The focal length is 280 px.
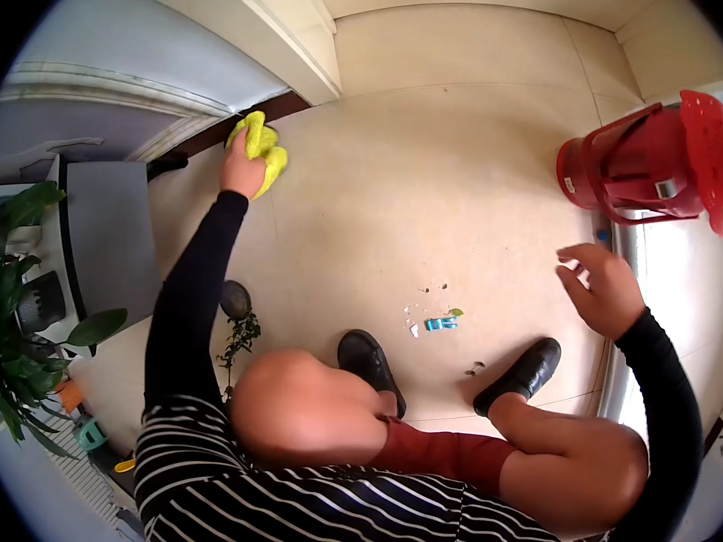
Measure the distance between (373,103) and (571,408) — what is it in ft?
3.17

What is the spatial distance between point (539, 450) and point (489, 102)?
63.1cm

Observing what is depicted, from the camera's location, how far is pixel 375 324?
2.005ft

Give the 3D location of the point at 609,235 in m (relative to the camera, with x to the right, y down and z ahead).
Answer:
(0.566, -0.089, 0.443)

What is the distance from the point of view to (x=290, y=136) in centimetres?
55.1

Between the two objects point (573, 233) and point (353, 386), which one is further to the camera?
point (573, 233)

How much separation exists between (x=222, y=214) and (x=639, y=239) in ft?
2.66

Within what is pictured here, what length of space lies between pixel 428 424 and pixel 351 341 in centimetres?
31.8

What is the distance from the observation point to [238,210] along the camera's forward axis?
403mm

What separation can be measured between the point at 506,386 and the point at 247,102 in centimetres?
82.6

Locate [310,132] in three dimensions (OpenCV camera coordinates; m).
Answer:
(-0.113, -0.300, 0.543)

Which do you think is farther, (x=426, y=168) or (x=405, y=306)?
(x=405, y=306)

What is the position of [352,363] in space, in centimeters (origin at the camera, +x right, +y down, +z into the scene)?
(-2.2, 21.1, 60.7)

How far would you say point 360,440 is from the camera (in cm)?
26.5

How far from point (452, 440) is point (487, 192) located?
1.651 feet

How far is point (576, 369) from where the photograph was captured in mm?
553

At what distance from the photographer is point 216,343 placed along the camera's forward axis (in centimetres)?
59.7

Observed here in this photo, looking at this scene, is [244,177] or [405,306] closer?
[244,177]

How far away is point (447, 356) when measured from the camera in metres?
0.59

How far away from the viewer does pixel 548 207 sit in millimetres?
480

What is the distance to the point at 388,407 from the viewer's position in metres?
0.53
